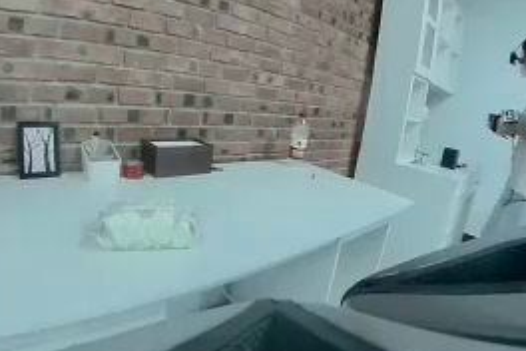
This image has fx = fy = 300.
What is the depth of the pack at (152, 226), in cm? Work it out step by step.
Actual span: about 17.5 cm
Opposite edges: (94, 226), (198, 226)
Span in the image = 198 - 94 = 104 px
Depth = focal length * actual span / span in the image = 300 * 17.5 / 104 = 50.5 cm
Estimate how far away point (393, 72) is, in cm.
158.6
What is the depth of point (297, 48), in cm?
129.8
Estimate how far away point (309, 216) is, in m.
0.76
